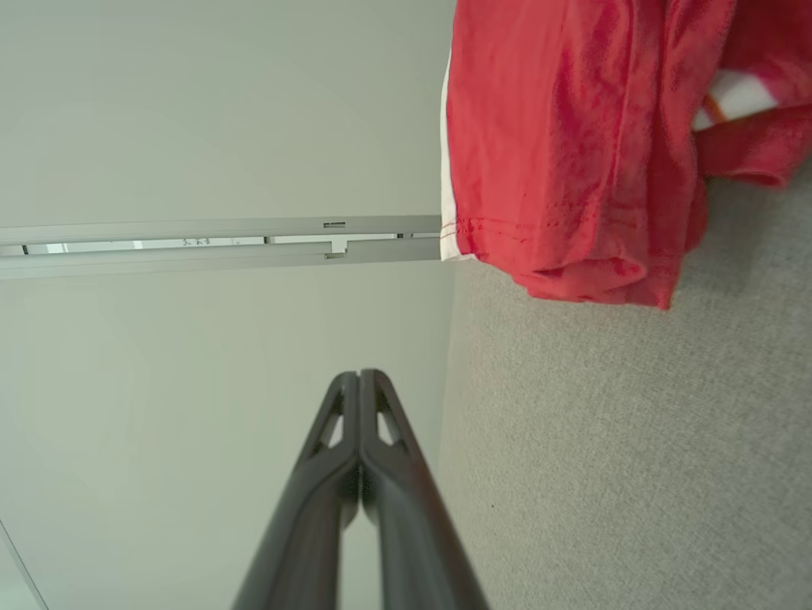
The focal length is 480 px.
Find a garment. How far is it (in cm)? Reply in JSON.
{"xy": [576, 144], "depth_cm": 13.9}
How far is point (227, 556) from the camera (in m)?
1.10
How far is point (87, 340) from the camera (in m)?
0.83
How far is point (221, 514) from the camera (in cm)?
104.0
